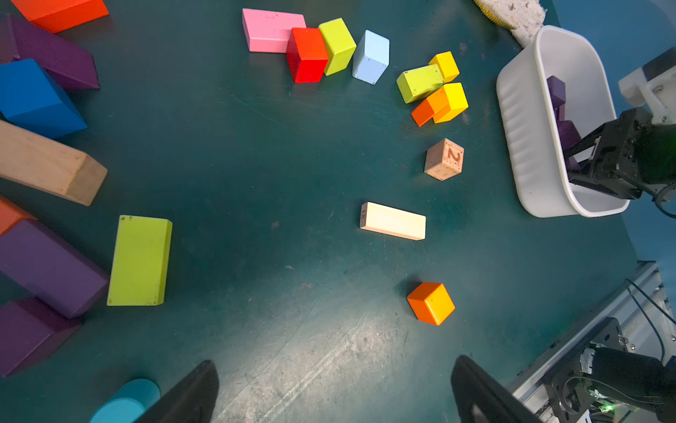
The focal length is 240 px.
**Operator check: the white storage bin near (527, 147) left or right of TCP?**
right

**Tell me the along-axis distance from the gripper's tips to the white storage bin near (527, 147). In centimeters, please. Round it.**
27 cm

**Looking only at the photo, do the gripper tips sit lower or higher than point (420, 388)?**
higher

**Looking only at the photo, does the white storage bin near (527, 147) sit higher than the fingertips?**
yes

